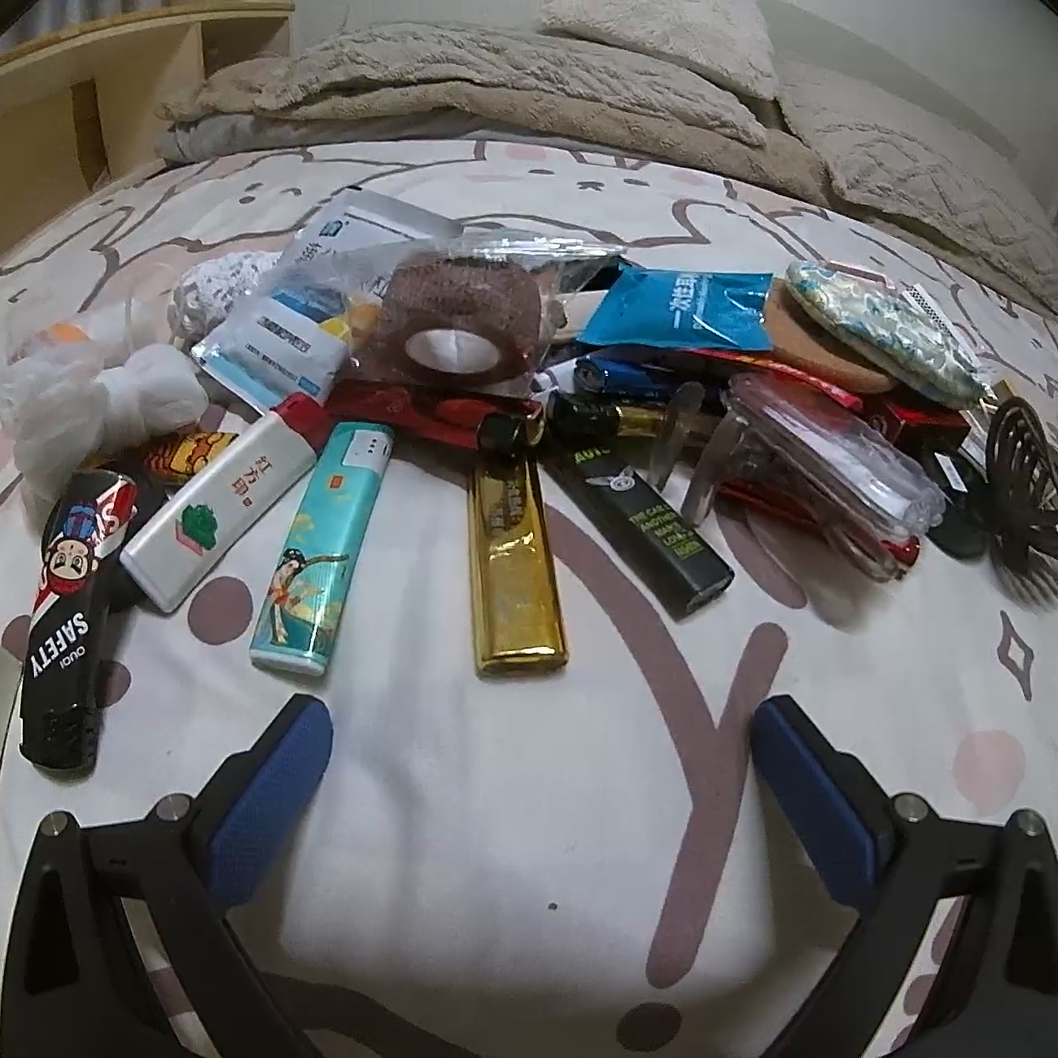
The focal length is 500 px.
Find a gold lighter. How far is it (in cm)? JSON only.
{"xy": [516, 570], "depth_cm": 12.3}
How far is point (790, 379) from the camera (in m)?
0.129
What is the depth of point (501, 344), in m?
0.131
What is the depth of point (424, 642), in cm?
11.3
